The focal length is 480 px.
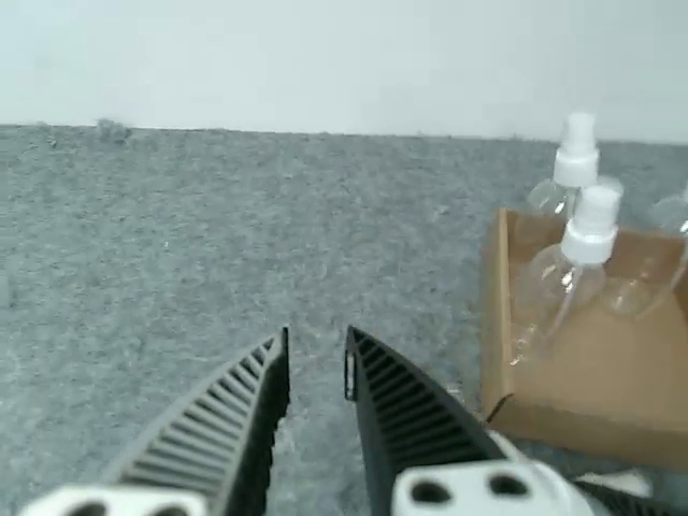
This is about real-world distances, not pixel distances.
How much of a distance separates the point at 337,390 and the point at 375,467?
8.14 inches

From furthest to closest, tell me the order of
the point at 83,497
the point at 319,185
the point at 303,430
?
the point at 319,185, the point at 303,430, the point at 83,497

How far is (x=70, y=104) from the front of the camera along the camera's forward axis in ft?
1.691

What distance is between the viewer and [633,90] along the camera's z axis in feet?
1.704

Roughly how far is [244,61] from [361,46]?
119mm

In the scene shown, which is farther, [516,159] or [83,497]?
[516,159]

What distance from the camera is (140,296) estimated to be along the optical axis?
0.328 meters

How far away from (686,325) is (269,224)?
0.326 metres

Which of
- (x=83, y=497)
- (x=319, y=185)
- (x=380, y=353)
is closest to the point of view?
(x=83, y=497)

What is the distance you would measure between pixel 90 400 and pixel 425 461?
26.0 centimetres

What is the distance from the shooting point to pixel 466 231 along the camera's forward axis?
0.397 meters

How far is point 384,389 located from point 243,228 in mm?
298

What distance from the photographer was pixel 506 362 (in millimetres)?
282

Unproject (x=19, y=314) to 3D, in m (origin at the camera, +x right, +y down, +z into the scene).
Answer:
(-0.212, 0.034, 0.318)

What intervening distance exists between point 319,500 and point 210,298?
5.74 inches

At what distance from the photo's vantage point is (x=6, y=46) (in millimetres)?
475

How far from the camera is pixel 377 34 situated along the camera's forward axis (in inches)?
18.99

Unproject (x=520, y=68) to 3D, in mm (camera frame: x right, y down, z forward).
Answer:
(186, -204, 512)

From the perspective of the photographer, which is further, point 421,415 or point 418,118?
point 418,118

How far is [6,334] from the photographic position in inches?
12.11

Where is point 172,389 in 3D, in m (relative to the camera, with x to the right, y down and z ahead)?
(-0.100, 0.074, 0.283)

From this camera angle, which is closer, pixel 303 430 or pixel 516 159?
pixel 303 430

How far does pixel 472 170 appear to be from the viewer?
0.466 meters
